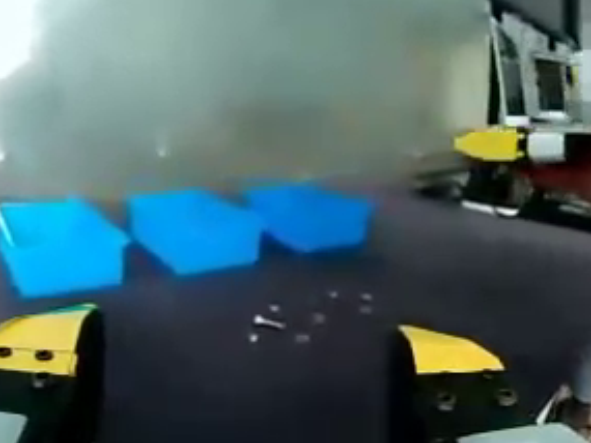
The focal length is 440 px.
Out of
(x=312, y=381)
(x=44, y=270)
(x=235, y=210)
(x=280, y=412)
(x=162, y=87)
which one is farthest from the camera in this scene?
(x=162, y=87)

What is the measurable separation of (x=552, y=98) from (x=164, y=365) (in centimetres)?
152.9

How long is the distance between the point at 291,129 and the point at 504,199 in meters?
0.486

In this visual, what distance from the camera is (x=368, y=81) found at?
106.4 centimetres

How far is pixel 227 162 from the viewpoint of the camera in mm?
876

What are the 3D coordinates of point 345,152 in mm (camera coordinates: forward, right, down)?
(1078, 124, -170)

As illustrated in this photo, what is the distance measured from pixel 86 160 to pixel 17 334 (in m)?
0.690

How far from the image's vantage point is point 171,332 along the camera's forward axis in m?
0.349

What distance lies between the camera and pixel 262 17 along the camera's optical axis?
827 mm

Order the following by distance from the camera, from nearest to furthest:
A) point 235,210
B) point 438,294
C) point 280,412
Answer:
point 280,412 → point 438,294 → point 235,210

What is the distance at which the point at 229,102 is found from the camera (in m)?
0.838

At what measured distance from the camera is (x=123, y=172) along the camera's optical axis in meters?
0.745

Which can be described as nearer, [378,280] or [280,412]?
[280,412]

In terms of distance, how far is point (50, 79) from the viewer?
613 mm

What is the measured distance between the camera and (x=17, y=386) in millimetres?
70

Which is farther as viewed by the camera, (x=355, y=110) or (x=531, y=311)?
(x=355, y=110)

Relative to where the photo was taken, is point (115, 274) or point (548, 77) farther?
point (548, 77)

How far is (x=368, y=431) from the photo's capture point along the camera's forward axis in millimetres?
255

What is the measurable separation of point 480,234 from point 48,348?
669mm

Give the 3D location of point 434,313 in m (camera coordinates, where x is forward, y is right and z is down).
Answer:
(0.412, 0.136, 0.094)

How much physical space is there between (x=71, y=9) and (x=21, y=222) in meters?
0.384

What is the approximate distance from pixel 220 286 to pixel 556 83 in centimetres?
145.0

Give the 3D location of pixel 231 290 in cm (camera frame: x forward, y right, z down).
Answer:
(43.9, -6.3, 7.1)
